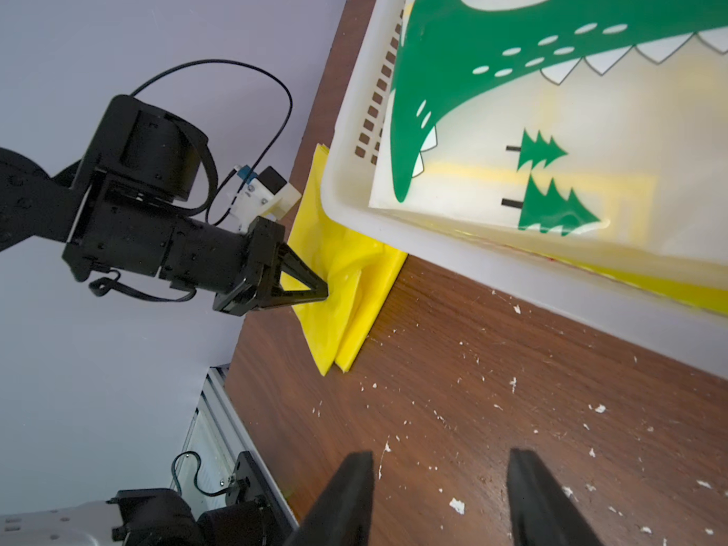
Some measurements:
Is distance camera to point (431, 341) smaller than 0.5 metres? Yes
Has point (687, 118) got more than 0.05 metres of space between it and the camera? Yes
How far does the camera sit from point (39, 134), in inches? 20.1
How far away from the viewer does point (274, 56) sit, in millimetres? 609
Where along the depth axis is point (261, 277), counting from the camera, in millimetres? 358
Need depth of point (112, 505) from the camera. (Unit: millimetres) 370
